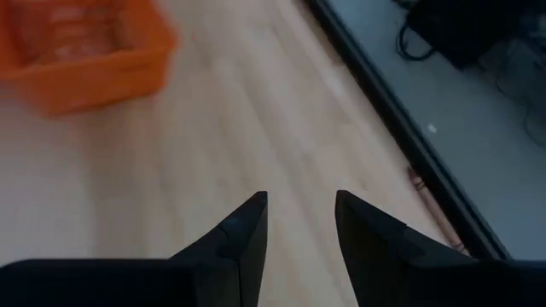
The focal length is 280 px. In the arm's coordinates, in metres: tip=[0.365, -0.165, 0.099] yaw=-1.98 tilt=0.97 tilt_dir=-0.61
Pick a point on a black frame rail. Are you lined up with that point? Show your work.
Black frame rail: at (401, 111)
Spot straight below the gripper: (251, 258)
Error right in the picture ≈ 0.146 m
Error up in the picture ≈ 0.151 m
Picture right, in the arm's axes = (cos(yaw), sin(yaw)) = (cos(-1.98), sin(-1.98)) = (-0.398, -0.917)
Picture up, in the arm's axes = (-sin(yaw), cos(yaw)) = (0.917, -0.398)
Move = error right × picture right + error up × picture up = 0.146 × (-0.398, -0.917) + 0.151 × (0.917, -0.398) = (0.080, -0.194) m
Target = tip + move = (0.365, -0.165) + (0.080, -0.194) = (0.445, -0.359) m
Length of the move = √(0.080² + (-0.194)²) = 0.210 m
Lined up (within 0.02 m)? 0.210 ≥ 0.02, so no
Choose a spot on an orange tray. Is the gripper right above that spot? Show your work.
Orange tray: at (77, 51)
Spot straight below the gripper: (251, 258)
Error right in the picture ≈ -0.162 m
Error up in the picture ≈ 0.155 m
Picture right, in the arm's axes = (cos(yaw), sin(yaw)) = (cos(-1.98), sin(-1.98)) = (-0.398, -0.917)
Picture up, in the arm's axes = (-sin(yaw), cos(yaw)) = (0.917, -0.398)
Move = error right × picture right + error up × picture up = -0.162 × (-0.398, -0.917) + 0.155 × (0.917, -0.398) = (0.207, 0.087) m
Target = tip + move = (0.365, -0.165) + (0.207, 0.087) = (0.572, -0.078) m
Length of the move = √(0.207² + 0.087²) = 0.225 m
Lined up (within 0.02 m)? 0.225 ≥ 0.02, so no
